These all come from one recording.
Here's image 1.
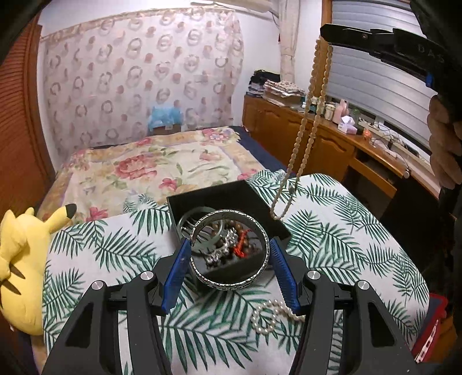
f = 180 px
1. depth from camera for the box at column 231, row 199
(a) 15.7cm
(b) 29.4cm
b
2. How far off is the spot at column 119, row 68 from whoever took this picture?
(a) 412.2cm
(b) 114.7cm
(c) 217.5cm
b
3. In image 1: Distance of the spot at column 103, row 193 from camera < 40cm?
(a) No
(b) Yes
a
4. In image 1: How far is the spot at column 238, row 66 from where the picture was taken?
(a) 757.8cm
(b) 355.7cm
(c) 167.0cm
c
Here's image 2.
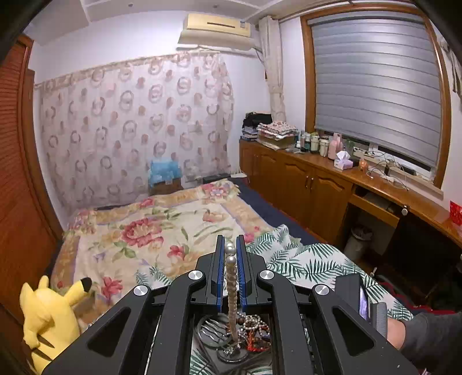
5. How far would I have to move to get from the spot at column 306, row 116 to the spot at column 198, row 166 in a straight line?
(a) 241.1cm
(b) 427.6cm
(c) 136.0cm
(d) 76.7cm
c
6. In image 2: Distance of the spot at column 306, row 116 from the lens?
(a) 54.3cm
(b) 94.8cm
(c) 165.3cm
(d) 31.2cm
c
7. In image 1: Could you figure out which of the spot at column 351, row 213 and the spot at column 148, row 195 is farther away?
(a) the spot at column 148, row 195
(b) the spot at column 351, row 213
a
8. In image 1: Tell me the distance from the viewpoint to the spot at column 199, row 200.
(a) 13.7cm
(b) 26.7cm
b
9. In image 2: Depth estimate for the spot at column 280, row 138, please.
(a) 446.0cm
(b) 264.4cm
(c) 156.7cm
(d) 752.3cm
c
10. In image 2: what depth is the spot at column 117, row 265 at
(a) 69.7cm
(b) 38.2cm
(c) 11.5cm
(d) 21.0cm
a
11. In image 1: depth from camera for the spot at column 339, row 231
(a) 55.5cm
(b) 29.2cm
b
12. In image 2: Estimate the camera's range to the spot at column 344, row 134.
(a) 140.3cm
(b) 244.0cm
a
